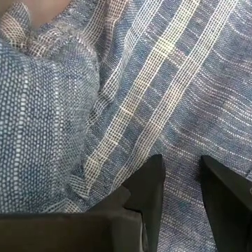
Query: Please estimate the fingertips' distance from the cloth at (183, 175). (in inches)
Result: 0.2 inches
